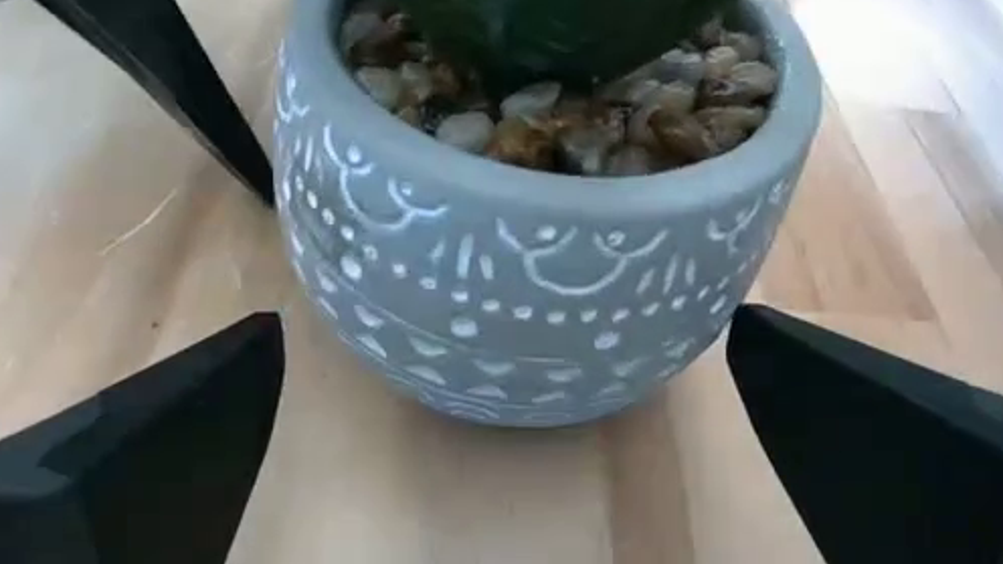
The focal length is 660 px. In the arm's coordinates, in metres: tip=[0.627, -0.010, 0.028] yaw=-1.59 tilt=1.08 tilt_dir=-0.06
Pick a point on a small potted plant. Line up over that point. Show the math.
Small potted plant: at (542, 253)
Going straight down, the gripper lands at: (513, 346)
Error right in the picture ≈ -0.001 m
Error up in the picture ≈ -0.004 m
Picture right, in the arm's axes = (cos(yaw), sin(yaw)) = (cos(-1.59), sin(-1.59)) = (-0.019, -1.000)
Picture up, in the arm's axes = (-sin(yaw), cos(yaw)) = (1.000, -0.019)
Move = error right * picture right + error up * picture up = -0.001 * (-0.019, -1.000) + (-0.004) * (1.000, -0.019) = (-0.004, 0.001) m
Goal = tip + move = (0.627, -0.010) + (-0.004, 0.001) = (0.623, -0.009) m
Length of the move = sqrt((-0.004)^2 + 0.001^2) = 0.004 m
Lined up before the move (within 0.02 m)? 0.004 < 0.02, so yes
